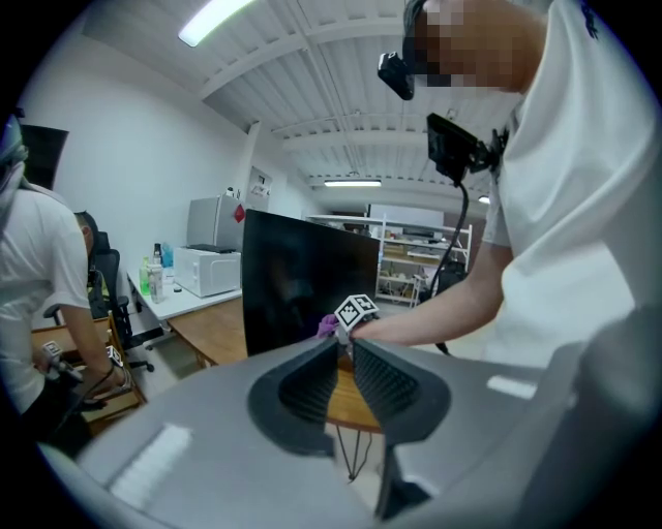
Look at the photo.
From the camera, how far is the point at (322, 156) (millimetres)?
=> approx. 2598 millimetres
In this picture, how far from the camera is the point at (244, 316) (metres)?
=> approx. 0.31 metres
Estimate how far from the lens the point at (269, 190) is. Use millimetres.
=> approx. 2159 millimetres
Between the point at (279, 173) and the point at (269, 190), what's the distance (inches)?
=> approx. 16 inches
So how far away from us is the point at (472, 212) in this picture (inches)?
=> approx. 113 inches
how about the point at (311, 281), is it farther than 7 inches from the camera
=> yes
